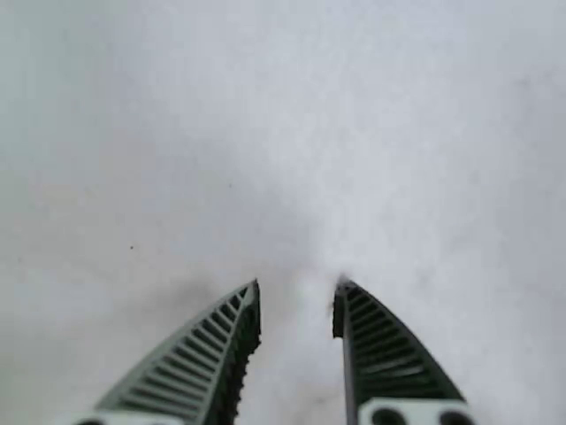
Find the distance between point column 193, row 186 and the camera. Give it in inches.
6 inches, roughly.
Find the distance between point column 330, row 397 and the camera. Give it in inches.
6 inches, roughly.
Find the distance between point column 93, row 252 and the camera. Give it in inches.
6 inches, roughly.
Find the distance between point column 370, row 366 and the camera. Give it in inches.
4 inches, roughly.
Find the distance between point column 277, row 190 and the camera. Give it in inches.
6 inches, roughly.
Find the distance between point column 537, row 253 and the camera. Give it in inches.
7 inches, roughly.
